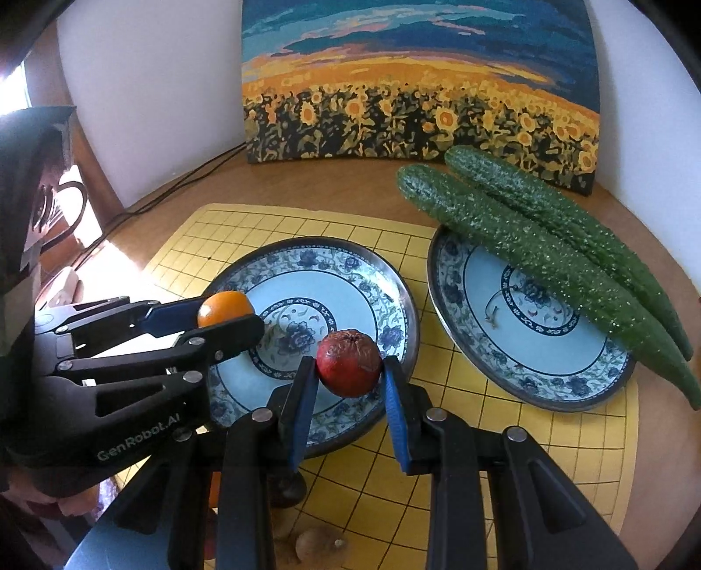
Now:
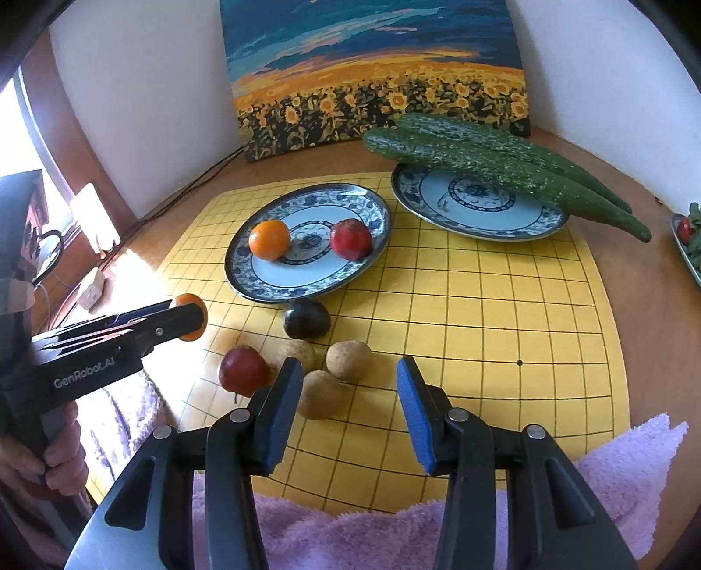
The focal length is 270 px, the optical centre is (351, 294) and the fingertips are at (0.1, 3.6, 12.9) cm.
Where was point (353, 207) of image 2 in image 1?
[365, 289]
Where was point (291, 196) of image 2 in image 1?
[282, 247]
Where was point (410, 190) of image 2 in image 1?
[451, 277]
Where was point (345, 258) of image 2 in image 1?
[339, 395]
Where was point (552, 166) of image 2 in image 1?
[623, 277]
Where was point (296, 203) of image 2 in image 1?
[288, 258]
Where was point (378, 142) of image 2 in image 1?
[419, 190]
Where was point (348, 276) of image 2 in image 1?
[340, 431]
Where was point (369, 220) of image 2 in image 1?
[385, 324]
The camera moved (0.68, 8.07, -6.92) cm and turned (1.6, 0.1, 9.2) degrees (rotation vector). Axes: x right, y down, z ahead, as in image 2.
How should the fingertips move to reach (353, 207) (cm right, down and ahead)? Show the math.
Same point in image 1: (365, 289)
Lens distortion: small
Corrected for the turn = (365, 289) rotated by (-1.6, -0.1, -9.2) degrees = (364, 294)
Parallax in y = 294 - 207 = 87 px
Pixels from centre = 294 - 294 = 0 px
Depth = (focal length * move down - pixels from centre * move ahead) / parallax = (270 * 8.07 - 0 * (-6.92)) / 87 = (2178.9 - 0) / 87 = 2178.9 / 87 = 25.0 cm
Right of the camera ≈ 0.2 cm
Down from the camera ≈ -8.4 cm
From the fingertips = (right, down, depth) - fingertips = (0.2, -8.4, 25.0) - (0.1, 3.6, 12.9) = (0.1, -12.0, 12.1) cm
Between the fingers? no
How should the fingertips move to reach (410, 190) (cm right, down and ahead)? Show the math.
Same point in image 1: (451, 277)
Lens distortion: too large to triangulate
Estimated depth ≈ 23.4 cm
Right of the camera ≈ 5.5 cm
Down from the camera ≈ -9.7 cm
From the fingertips = (right, down, depth) - fingertips = (5.5, -9.7, 23.4) - (0.1, 3.6, 12.9) = (5.4, -13.3, 10.5) cm
Between the fingers? no
